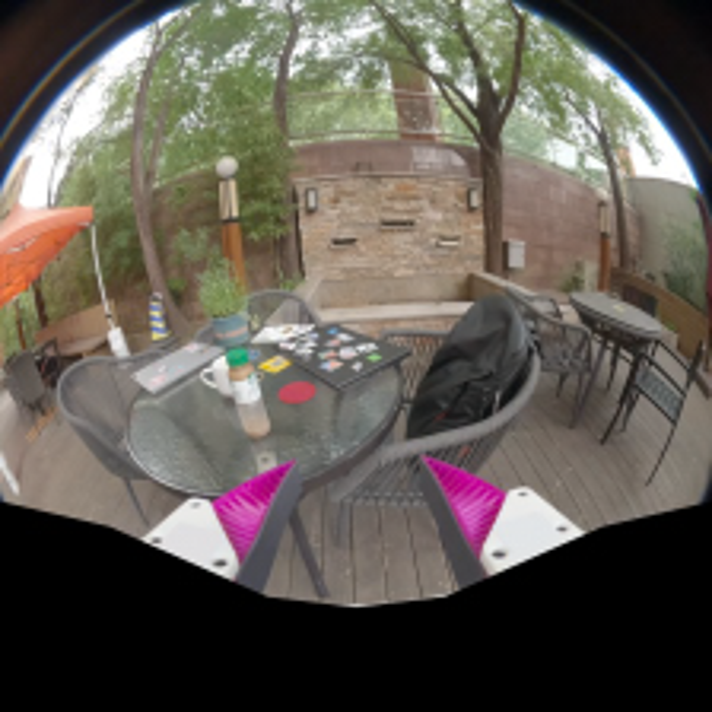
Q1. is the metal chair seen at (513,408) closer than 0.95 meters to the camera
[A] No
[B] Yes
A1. [B]

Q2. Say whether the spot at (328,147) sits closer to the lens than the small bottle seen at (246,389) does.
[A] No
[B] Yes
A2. [A]

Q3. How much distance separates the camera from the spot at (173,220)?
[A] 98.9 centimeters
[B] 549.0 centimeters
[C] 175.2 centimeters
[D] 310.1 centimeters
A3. [D]

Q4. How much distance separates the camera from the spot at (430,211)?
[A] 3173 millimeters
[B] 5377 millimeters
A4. [A]

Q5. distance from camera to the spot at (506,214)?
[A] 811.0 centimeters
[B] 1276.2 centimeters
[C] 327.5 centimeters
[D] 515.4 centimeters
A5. [C]

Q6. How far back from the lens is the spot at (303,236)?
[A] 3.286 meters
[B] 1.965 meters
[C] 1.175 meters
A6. [A]

